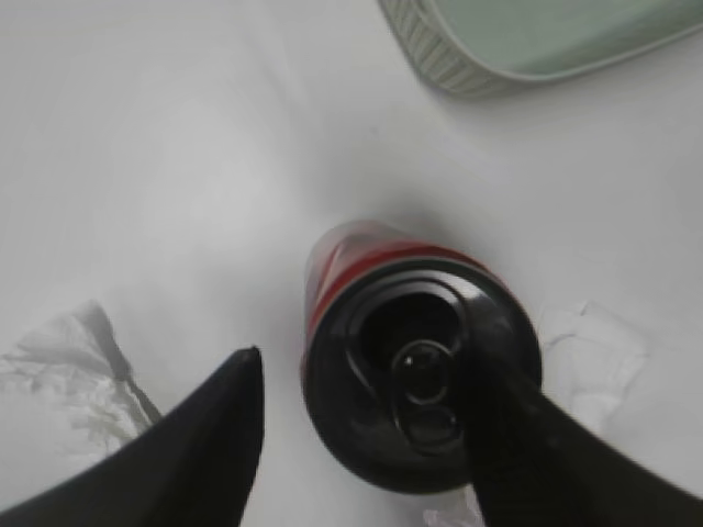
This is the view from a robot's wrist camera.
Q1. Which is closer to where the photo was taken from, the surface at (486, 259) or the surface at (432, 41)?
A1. the surface at (432, 41)

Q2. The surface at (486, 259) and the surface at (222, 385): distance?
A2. 19.2 centimeters

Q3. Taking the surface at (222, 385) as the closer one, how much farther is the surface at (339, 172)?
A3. 15.9 centimeters

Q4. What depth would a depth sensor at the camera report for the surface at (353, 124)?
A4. 25.6 centimeters

